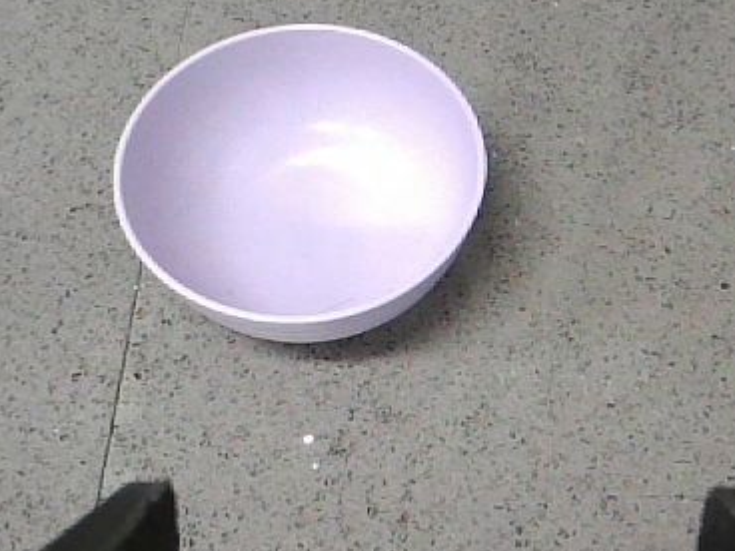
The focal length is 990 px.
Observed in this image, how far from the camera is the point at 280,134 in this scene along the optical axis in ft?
1.345

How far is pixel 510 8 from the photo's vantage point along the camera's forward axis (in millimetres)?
474

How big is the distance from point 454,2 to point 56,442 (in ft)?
0.878

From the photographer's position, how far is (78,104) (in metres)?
0.455

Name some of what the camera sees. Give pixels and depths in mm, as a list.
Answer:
- bowl (300,170): 411 mm

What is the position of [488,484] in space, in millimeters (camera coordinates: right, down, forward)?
(43, 75, 353)

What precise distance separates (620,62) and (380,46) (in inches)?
5.14

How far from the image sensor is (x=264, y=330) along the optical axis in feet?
1.103

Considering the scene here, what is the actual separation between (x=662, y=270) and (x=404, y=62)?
13.2 centimetres

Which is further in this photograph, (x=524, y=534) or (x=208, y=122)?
(x=208, y=122)

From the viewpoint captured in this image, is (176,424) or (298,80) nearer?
(176,424)

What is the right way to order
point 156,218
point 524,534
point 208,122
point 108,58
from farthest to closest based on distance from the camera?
point 108,58 → point 208,122 → point 156,218 → point 524,534

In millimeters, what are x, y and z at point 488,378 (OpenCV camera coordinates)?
(46, 39, 374)

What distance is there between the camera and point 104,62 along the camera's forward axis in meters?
0.467

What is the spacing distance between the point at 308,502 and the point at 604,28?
0.862 ft

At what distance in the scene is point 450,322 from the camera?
1.268ft

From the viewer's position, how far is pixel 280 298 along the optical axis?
38.2 cm

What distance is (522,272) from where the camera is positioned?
397mm
